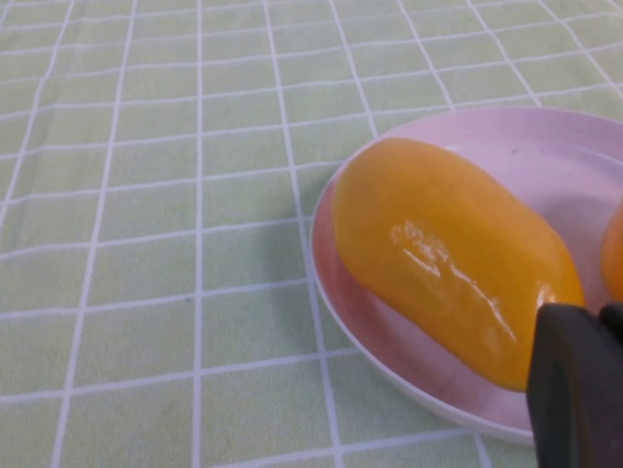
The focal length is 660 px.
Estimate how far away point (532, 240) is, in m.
0.228
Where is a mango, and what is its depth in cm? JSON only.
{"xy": [432, 234], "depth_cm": 23.3}
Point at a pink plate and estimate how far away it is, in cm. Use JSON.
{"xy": [564, 160], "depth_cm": 33.6}
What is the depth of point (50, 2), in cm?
51.0
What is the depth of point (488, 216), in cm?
23.5
